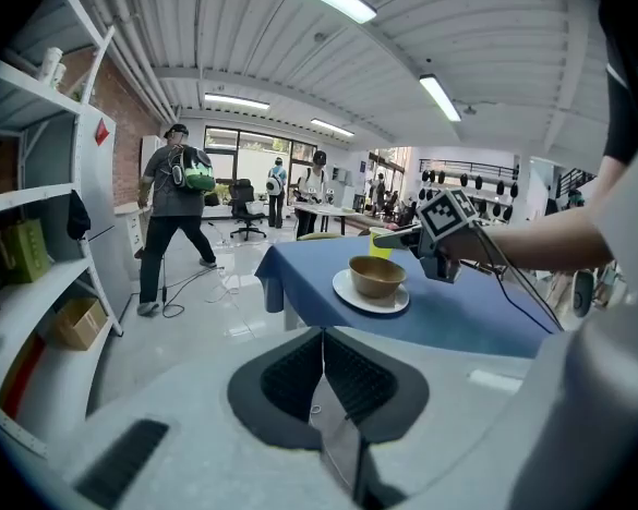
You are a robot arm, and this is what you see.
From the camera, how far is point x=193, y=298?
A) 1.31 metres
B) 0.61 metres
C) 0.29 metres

A) 1.31 metres

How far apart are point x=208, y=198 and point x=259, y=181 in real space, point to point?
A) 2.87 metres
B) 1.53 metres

B) 1.53 metres

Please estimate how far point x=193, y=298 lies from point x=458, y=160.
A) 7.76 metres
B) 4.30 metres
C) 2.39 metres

A) 7.76 metres

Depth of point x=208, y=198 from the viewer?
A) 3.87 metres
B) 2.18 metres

A) 3.87 metres

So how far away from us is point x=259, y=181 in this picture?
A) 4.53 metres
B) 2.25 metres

A) 4.53 metres

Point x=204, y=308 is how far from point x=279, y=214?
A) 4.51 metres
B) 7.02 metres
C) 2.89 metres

C) 2.89 metres

